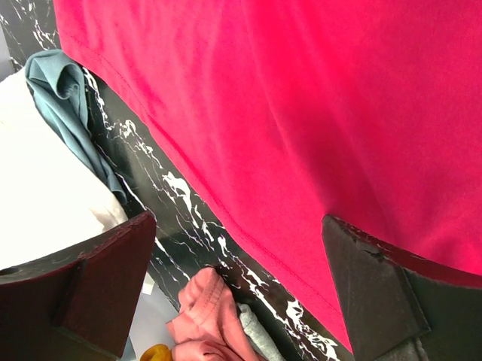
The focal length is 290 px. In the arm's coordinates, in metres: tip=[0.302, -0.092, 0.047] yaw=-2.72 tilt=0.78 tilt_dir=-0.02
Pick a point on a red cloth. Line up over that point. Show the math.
Red cloth: pixel (298, 110)
Where the gripper would land: (275, 195)
Error right in the picture: about 0.009 m
Error up in the picture: about 0.052 m
Picture right, in the arm's axes = (cos(yaw), sin(yaw)) = (cos(-2.72), sin(-2.72)) = (-0.912, -0.409)
Picture up, in the arm's axes = (-sin(yaw), cos(yaw)) = (0.409, -0.912)
Move = error right * picture right + error up * picture up = 0.009 * (-0.912, -0.409) + 0.052 * (0.409, -0.912) = (0.013, -0.051) m
Goal = tip + move = (0.302, -0.092) + (0.013, -0.051) = (0.315, -0.143) m
Length of the move = sqrt(0.013^2 + (-0.051)^2) = 0.053 m
Lined up before moving (within 0.02 m)? 0.053 >= 0.02, so no
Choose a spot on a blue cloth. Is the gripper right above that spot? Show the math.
Blue cloth: pixel (54, 77)
Where the gripper would land: (275, 195)
Error right in the picture: about -0.262 m
Error up in the picture: about 0.030 m
Picture right, in the arm's axes = (cos(yaw), sin(yaw)) = (cos(-2.72), sin(-2.72)) = (-0.912, -0.409)
Picture up, in the arm's axes = (-sin(yaw), cos(yaw)) = (0.409, -0.912)
Move = error right * picture right + error up * picture up = -0.262 * (-0.912, -0.409) + 0.030 * (0.409, -0.912) = (0.251, 0.080) m
Goal = tip + move = (0.302, -0.092) + (0.251, 0.080) = (0.553, -0.012) m
Length of the move = sqrt(0.251^2 + 0.080^2) = 0.263 m
Lined up (within 0.02 m)? 0.263 >= 0.02, so no
